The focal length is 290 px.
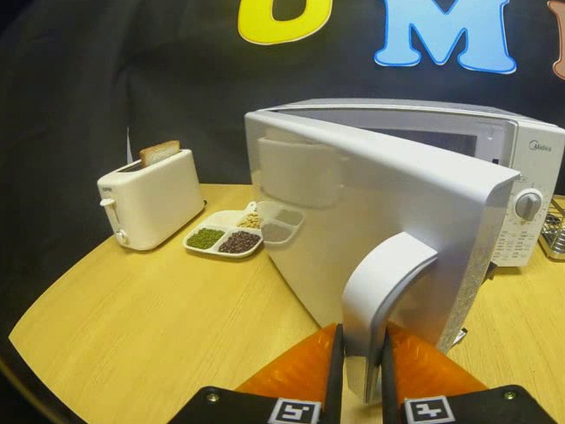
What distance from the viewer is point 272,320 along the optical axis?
0.316 m

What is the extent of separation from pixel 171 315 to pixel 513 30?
940 mm

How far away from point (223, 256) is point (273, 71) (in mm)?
540

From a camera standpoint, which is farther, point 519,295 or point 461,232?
point 519,295

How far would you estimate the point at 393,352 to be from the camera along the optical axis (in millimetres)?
97

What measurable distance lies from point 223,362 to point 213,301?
11.1 centimetres

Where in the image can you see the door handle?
(382, 293)

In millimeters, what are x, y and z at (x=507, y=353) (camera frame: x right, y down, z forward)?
(221, 177, 194)

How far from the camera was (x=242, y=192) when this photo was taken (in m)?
0.731

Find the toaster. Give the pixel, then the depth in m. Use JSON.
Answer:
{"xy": [150, 199], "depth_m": 0.489}

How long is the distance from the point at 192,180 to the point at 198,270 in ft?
0.839

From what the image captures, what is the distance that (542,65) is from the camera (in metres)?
0.376

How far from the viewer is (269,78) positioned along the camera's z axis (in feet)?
2.224

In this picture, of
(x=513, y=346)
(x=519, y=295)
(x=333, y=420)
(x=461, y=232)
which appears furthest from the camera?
(x=519, y=295)

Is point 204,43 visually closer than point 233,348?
No

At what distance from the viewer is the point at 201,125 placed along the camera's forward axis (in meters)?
0.791

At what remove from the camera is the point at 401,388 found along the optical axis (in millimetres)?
73

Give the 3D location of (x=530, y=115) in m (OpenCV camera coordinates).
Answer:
(0.576, -0.284, 0.456)

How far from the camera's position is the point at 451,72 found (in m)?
0.508
